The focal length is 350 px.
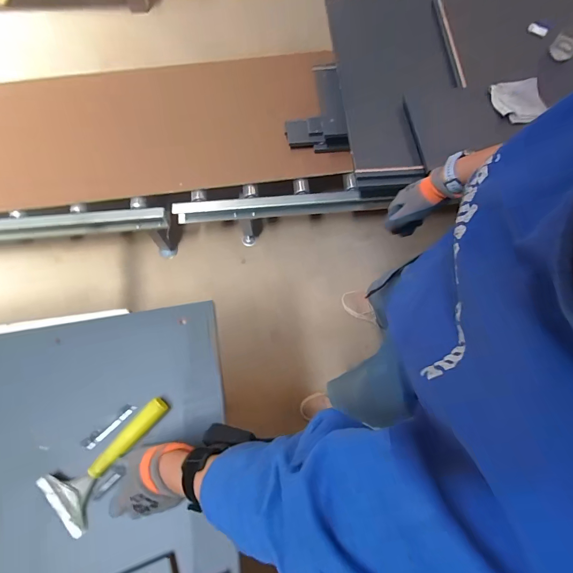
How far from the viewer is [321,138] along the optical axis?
4.157ft

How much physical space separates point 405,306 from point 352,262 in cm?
106.6

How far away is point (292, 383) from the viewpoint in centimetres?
131.0

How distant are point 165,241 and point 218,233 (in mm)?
225

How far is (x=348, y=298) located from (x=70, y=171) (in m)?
1.549

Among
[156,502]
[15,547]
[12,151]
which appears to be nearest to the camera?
[156,502]

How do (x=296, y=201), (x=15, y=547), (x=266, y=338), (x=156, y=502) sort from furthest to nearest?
(x=266, y=338) > (x=296, y=201) > (x=15, y=547) > (x=156, y=502)

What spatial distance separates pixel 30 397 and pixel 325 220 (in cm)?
123.3

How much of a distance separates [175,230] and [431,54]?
152.8cm

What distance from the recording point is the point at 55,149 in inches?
66.44

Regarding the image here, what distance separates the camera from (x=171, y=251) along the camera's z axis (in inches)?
59.96

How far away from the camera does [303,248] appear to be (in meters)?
1.540

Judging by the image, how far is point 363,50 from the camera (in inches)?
63.66

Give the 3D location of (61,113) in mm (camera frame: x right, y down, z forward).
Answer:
(-1021, -788, 1577)

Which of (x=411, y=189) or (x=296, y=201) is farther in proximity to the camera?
(x=296, y=201)

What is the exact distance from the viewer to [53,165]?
1.724 metres

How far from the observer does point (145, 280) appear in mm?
1571

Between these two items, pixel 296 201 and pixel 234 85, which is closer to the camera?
pixel 296 201

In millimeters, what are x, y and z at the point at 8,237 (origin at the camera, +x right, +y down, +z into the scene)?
(-1042, -184, 1302)

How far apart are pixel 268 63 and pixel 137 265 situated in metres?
1.170

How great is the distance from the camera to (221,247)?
1.508m

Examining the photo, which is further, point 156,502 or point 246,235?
point 246,235

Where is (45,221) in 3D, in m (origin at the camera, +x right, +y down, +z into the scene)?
(-0.862, -0.232, 1.239)
